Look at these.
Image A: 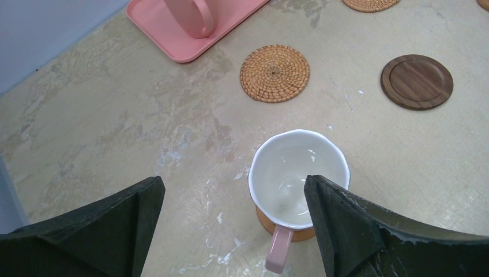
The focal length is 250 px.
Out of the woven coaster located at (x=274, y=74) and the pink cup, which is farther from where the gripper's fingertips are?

pink cup

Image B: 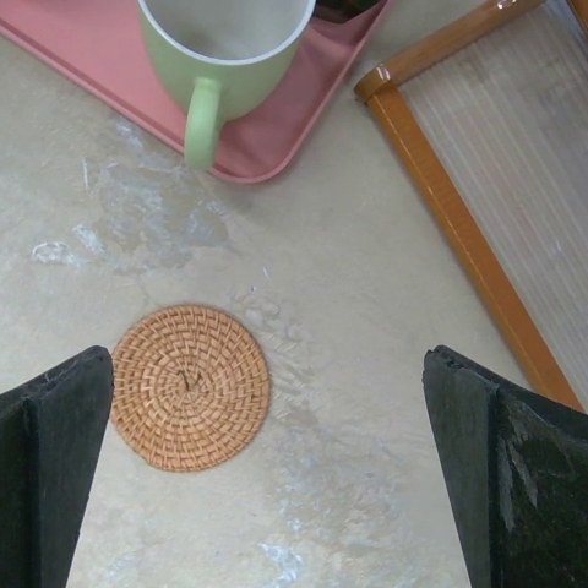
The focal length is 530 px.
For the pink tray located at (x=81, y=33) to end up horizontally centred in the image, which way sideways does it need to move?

right

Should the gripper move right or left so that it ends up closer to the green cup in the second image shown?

left

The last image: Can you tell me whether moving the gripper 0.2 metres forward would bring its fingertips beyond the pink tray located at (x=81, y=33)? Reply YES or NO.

NO.

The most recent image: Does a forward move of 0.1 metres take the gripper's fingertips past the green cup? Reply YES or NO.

NO.

